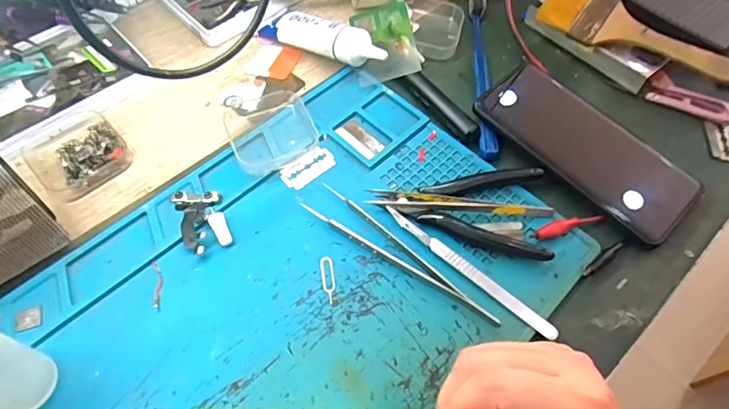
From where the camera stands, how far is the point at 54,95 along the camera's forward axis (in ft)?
1.290

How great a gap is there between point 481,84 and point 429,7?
0.109 meters

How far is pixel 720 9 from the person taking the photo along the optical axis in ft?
1.471

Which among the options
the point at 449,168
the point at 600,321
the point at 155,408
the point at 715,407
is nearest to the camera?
the point at 155,408

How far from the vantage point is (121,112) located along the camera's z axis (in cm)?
39.3

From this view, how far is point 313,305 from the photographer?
31.0cm

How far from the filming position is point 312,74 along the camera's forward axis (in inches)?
16.69

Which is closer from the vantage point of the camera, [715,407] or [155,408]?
[155,408]

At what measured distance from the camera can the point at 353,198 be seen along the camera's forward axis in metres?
0.345

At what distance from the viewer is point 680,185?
0.353m

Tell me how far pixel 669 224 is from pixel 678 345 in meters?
0.898

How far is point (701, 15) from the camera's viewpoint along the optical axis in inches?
18.19

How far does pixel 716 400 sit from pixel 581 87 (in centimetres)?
94.8

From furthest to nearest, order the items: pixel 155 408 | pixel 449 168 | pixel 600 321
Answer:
1. pixel 449 168
2. pixel 600 321
3. pixel 155 408

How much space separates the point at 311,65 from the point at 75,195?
21.4 centimetres

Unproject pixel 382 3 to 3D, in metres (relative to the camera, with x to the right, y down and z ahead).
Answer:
(0.016, -0.186, 0.447)

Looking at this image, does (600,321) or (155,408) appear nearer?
(155,408)

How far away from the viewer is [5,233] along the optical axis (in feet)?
0.951

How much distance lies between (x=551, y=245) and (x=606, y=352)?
75 millimetres

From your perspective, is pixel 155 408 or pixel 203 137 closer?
pixel 155 408

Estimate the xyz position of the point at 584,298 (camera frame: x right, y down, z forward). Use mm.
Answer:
(144, 62, 317)

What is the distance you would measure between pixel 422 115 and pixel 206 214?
18.4 centimetres

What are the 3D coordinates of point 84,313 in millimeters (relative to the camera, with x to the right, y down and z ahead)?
(-175, 68, 303)
